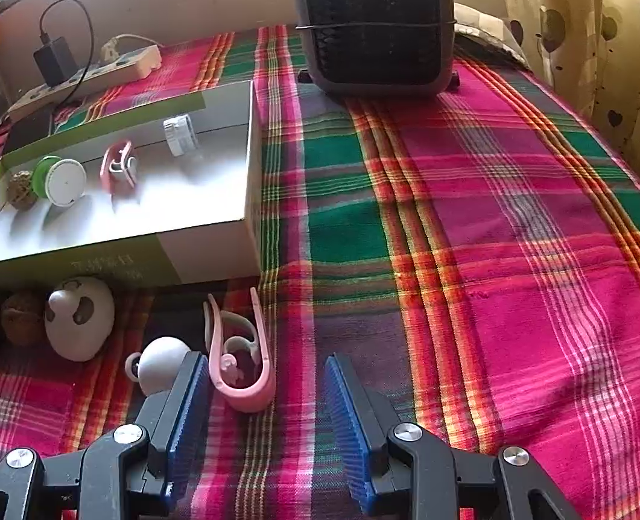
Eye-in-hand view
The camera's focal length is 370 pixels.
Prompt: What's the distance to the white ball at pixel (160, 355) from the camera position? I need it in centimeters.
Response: About 11.8 centimeters.

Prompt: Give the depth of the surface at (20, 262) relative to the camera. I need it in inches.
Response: The depth is 5.5 inches.

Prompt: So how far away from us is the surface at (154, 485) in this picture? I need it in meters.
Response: Roughly 0.061 meters from the viewpoint.

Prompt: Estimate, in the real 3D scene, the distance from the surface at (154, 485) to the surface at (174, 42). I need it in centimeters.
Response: It's about 62.6 centimeters.

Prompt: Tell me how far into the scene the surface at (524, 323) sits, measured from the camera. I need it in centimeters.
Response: Maybe 14.1 centimeters.

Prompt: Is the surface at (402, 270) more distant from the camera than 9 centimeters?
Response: Yes

